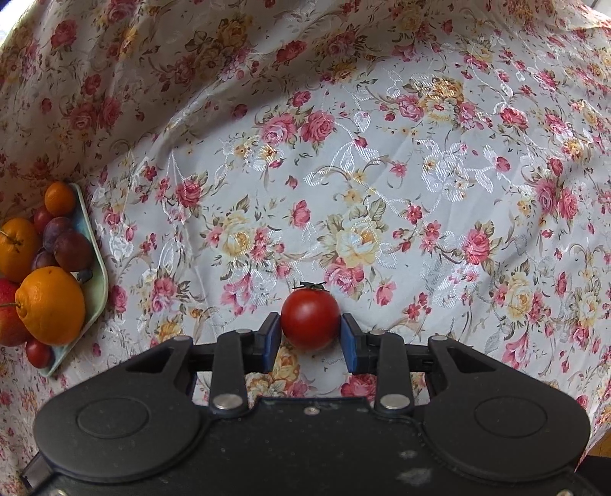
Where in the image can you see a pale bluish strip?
[5, 28]

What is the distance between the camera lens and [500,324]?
153 millimetres

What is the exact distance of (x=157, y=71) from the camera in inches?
6.11

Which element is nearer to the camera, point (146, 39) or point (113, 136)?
point (146, 39)

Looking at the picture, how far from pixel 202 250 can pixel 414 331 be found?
0.476ft

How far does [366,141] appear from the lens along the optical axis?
0.183m

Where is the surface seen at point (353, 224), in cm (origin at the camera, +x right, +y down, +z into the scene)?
(2.5, -1.6, 17.4)

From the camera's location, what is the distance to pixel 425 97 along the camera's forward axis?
18.6 cm

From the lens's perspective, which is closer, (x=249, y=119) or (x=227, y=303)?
(x=227, y=303)

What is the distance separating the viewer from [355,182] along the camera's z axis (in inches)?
7.02

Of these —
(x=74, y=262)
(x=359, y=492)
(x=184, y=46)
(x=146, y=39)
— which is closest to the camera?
(x=359, y=492)

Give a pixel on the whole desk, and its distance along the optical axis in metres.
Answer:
(382, 171), 0.178 metres

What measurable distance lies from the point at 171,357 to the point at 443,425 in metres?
0.074

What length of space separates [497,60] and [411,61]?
9.8cm

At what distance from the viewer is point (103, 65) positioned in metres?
0.129

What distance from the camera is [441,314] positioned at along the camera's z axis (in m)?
0.158

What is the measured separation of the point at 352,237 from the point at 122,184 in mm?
192

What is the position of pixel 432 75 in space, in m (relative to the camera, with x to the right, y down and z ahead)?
(0.099, -0.144, 0.189)

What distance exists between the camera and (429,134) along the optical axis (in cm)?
17.9
